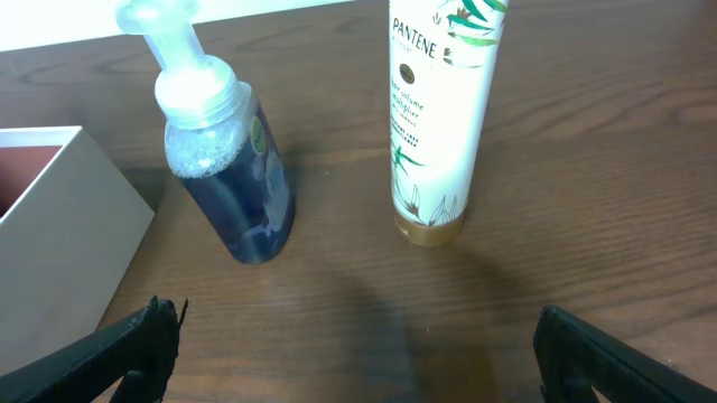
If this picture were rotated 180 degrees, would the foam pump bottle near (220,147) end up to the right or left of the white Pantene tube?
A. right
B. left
A. right
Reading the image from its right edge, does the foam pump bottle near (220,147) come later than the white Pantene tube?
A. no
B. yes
B. yes
